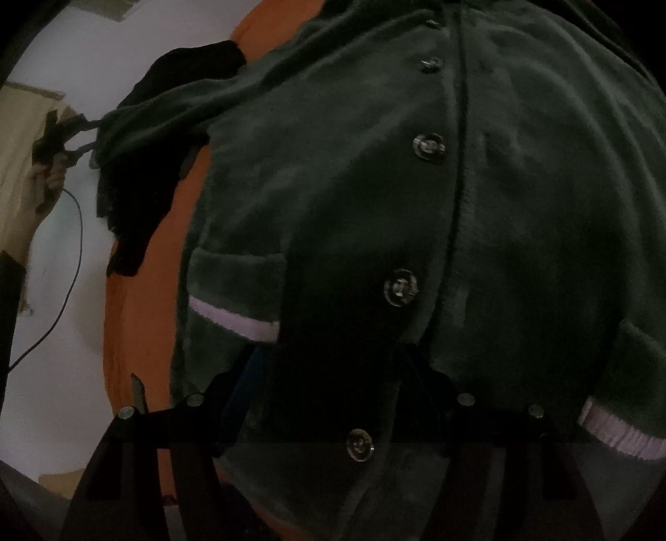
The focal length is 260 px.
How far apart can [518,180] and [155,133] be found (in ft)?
1.49

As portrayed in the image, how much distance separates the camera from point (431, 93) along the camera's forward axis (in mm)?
134

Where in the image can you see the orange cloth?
(141, 316)

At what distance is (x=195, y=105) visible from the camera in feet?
0.88

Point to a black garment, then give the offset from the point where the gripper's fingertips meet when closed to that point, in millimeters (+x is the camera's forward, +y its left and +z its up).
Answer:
[137, 199], offset (212, 345, 180)

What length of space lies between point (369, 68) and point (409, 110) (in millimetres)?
82

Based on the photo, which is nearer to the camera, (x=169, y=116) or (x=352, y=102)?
(x=352, y=102)

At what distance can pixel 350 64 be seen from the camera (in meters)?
0.18

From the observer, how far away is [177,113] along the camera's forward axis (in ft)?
0.91

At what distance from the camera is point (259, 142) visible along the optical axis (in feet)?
0.71

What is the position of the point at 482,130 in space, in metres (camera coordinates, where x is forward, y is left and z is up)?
(0.117, -0.092, 0.093)

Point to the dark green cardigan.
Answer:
(478, 207)

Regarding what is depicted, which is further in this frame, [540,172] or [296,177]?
[296,177]

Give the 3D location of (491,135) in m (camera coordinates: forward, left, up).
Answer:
(0.115, -0.097, 0.088)

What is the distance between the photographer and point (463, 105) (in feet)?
0.40

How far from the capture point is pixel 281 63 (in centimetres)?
21.5

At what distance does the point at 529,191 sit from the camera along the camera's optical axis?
4.09 inches

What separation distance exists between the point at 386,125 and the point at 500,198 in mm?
89

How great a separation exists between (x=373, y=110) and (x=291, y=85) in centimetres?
12.9
